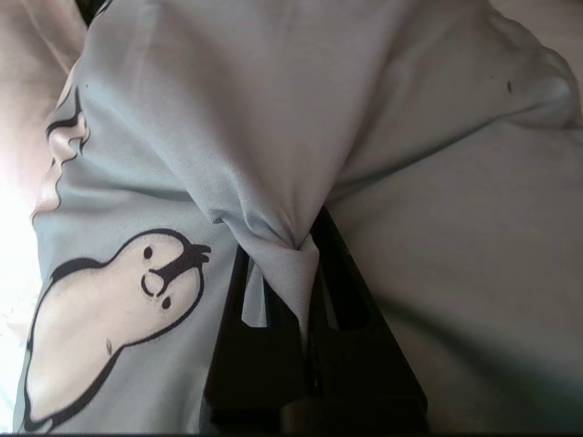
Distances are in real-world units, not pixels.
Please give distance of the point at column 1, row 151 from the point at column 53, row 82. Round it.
0.15 meters.
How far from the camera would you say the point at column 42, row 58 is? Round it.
0.73 meters.
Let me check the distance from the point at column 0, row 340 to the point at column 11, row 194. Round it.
0.53 meters.
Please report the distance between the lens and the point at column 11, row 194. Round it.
0.67 meters.
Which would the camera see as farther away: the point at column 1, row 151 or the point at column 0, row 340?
The point at column 0, row 340.
